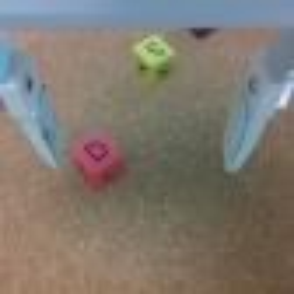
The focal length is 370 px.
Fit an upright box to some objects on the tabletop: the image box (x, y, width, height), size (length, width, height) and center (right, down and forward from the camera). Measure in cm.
red letter cube: [70, 133, 52, 56], [3.8, 3.6, 3.6], [-4.6, 1.6, 34.8] cm
yellow letter cube: [133, 35, 42, 53], [3.7, 3.6, 3.7], [0.7, -9.5, 41.5] cm

